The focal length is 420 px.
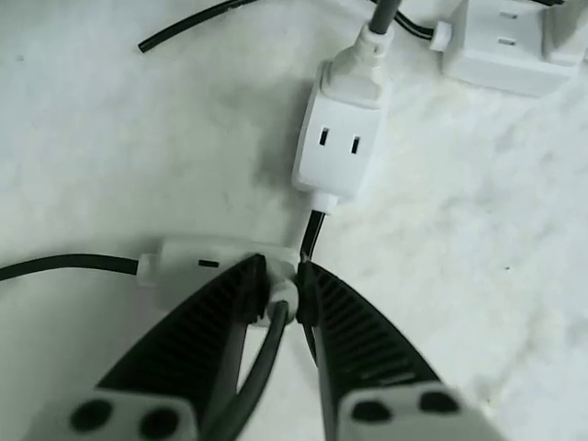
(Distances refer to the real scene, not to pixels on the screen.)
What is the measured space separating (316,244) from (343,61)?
0.07 metres

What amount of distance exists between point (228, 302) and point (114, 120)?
10.1 centimetres

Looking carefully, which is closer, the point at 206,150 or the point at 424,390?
the point at 424,390

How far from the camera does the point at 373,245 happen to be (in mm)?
166

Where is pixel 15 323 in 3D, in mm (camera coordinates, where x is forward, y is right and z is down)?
(152, -100, 40)

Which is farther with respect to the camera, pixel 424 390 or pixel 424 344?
pixel 424 344

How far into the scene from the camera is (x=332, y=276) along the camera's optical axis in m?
0.13

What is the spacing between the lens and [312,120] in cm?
15.5

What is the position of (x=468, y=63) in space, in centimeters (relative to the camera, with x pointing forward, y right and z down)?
(16.6, 7.1, -6.0)

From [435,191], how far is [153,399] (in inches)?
5.27

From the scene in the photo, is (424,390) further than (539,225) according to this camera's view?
No

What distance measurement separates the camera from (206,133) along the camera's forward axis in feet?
0.56

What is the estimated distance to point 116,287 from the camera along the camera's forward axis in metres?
0.16

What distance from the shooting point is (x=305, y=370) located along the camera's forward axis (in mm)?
157

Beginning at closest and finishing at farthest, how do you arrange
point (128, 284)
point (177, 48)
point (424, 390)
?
1. point (424, 390)
2. point (128, 284)
3. point (177, 48)

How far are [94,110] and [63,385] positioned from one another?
0.10 metres

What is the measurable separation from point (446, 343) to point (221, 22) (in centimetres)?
16.2

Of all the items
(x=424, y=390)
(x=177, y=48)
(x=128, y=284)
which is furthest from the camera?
(x=177, y=48)

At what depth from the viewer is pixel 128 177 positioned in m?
0.17

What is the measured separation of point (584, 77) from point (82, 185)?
21.4cm

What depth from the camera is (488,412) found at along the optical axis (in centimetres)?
15.7

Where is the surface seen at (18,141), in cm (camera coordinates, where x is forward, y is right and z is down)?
(16.5, -10.7, -2.9)

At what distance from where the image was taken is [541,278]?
166 mm
